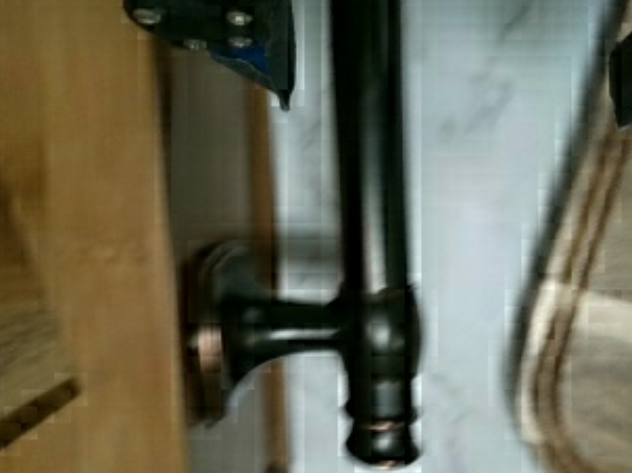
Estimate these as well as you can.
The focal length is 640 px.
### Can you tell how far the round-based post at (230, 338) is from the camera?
18.2 cm

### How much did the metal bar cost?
The price of the bar cannot be determined from the photo.

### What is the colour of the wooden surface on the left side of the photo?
The wooden surface is a golden brown.

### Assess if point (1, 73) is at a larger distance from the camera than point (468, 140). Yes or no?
no

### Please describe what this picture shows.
The picture is a slightly blurry close-up of a dark metal bar with a rounded end and a round-based mount, set beside a wooden surface and in front of a pale, marble-like background, with parts of black objects at the edges.

